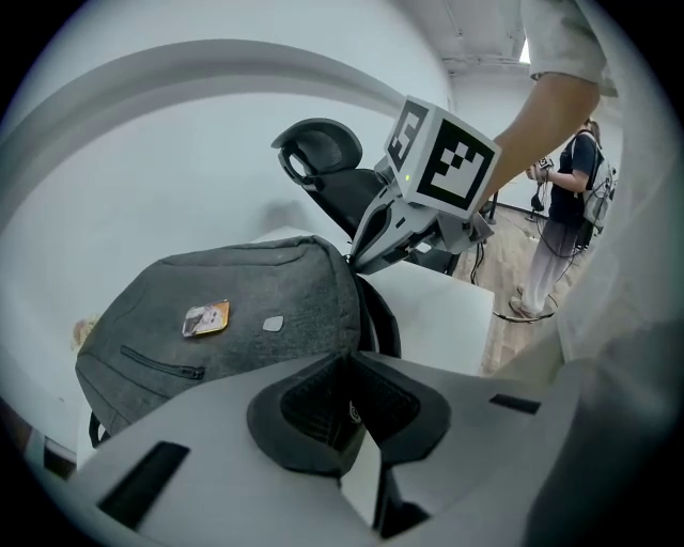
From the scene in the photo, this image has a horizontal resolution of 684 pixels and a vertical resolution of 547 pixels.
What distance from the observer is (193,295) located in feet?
0.599

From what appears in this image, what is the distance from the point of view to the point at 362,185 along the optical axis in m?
0.342

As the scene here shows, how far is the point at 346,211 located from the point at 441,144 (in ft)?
1.780

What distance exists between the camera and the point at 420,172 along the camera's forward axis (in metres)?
0.086

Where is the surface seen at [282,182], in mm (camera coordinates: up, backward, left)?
(417, -657, 277)

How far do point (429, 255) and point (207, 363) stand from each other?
0.914 meters

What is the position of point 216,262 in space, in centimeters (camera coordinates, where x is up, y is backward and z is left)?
(1.8, -22.9, 21.2)

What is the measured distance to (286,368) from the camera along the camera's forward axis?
0.078 metres

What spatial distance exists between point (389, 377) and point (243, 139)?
810 millimetres

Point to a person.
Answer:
(566, 203)

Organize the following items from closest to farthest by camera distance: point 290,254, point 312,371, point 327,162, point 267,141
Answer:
point 312,371
point 290,254
point 327,162
point 267,141

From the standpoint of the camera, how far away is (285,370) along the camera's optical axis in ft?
0.247

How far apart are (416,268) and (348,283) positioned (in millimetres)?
154

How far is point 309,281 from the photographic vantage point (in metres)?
0.194

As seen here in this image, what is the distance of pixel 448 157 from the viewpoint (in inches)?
3.06

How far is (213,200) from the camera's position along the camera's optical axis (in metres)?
0.475

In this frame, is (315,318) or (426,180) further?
(315,318)
